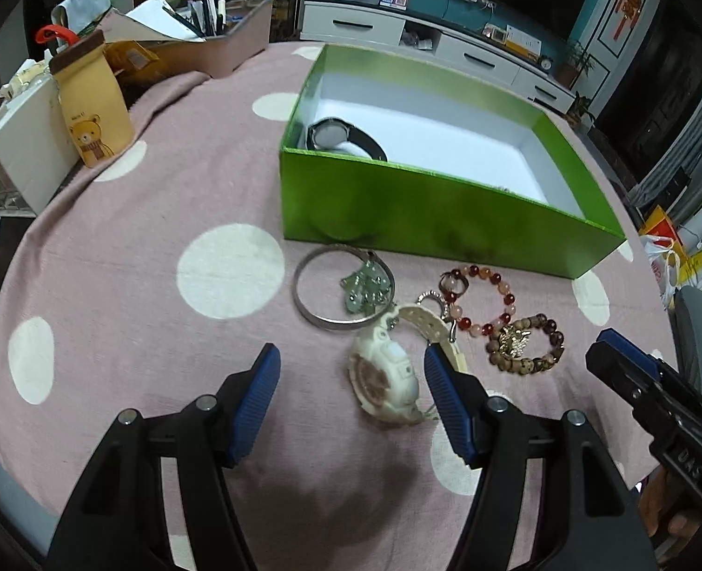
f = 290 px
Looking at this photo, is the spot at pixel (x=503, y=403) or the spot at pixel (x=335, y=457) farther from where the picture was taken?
The spot at pixel (x=335, y=457).
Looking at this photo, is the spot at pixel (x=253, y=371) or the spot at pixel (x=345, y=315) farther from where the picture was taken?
The spot at pixel (x=345, y=315).
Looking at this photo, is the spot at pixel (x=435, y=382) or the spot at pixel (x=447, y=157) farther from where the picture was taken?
The spot at pixel (x=447, y=157).
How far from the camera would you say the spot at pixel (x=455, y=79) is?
~0.234 meters.
